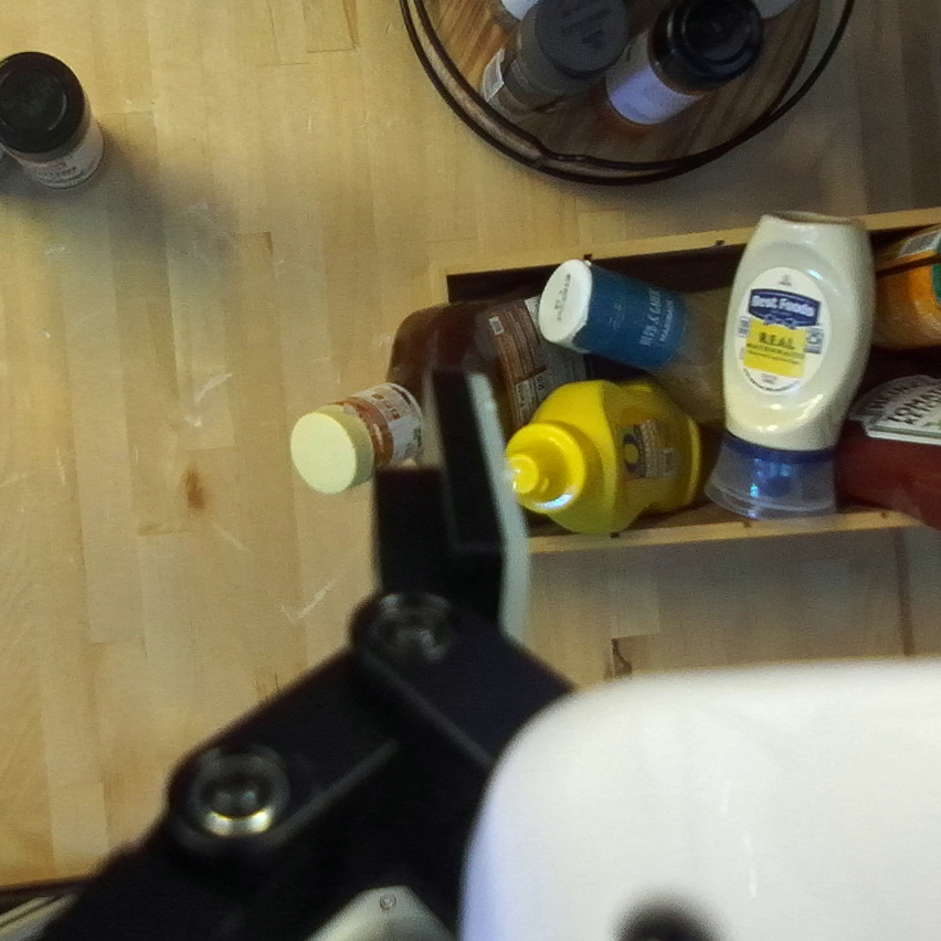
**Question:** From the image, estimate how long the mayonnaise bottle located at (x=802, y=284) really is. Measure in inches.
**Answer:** 5.4

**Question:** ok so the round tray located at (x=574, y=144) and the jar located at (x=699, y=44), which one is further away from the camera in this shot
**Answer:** round tray

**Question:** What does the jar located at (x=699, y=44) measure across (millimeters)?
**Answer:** 40

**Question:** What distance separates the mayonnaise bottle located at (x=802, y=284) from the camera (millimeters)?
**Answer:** 508

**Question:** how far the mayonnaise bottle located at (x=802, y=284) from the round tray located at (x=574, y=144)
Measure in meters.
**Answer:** 0.157

